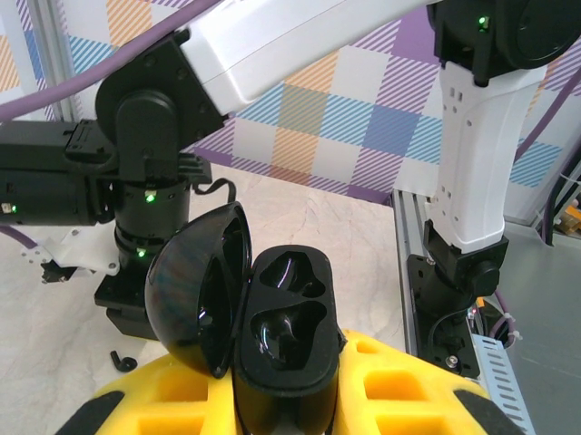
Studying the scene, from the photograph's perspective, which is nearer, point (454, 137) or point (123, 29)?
point (454, 137)

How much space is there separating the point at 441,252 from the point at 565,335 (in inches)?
10.20

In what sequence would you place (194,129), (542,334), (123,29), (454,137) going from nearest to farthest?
1. (194,129)
2. (454,137)
3. (542,334)
4. (123,29)

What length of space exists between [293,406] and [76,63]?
2.879ft

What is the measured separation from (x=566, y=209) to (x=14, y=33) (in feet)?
3.635

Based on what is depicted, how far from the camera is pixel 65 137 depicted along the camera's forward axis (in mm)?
230

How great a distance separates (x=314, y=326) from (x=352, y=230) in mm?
542

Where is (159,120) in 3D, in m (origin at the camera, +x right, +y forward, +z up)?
(-0.072, 0.202, 0.056)

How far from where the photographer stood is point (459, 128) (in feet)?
0.991

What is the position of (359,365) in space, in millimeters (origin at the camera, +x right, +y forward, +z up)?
(15, 70, -29)

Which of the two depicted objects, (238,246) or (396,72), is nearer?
(238,246)

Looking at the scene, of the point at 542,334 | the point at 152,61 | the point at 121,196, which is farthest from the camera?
the point at 542,334

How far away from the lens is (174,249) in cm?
7.8

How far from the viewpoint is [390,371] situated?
0.227ft

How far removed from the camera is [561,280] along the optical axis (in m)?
0.593

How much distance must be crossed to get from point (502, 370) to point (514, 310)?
125 millimetres

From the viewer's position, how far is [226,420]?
0.056 meters

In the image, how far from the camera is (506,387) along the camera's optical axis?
16.24 inches

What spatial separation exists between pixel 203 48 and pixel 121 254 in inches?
7.12

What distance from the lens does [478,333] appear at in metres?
0.481

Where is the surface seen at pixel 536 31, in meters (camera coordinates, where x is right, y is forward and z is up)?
(0.158, 0.222, 0.118)

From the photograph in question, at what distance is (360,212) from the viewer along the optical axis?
66.1 cm

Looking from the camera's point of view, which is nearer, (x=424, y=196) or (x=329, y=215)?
(x=329, y=215)
